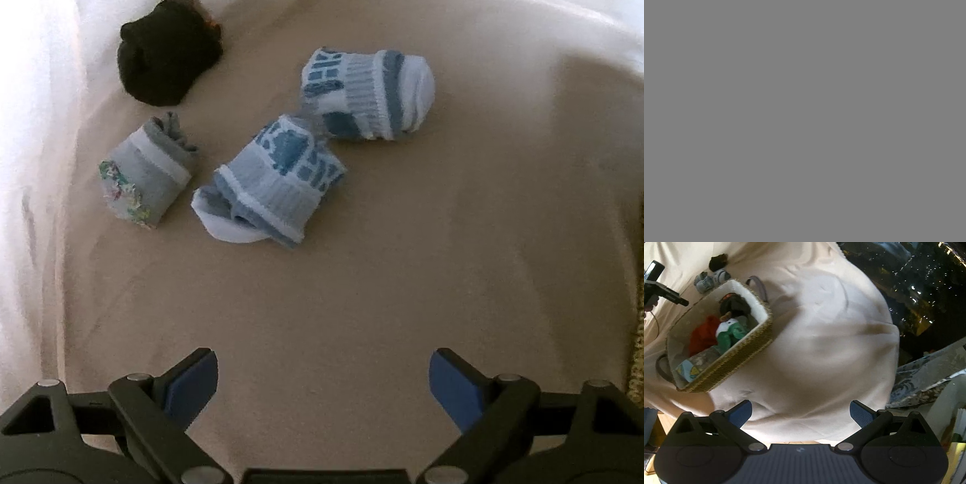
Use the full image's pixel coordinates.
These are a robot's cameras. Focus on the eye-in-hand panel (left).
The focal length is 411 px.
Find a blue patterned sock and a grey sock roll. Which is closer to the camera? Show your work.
Blue patterned sock: at (273, 186), depth ≈ 19.5 cm
Grey sock roll: at (149, 181), depth ≈ 21.6 cm
Comparison: 19.5 < 21.6
Closer to the camera: blue patterned sock
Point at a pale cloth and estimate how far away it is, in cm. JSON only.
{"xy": [378, 259], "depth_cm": 21.8}
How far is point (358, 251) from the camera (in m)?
0.220
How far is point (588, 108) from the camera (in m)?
0.220
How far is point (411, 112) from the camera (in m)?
0.196
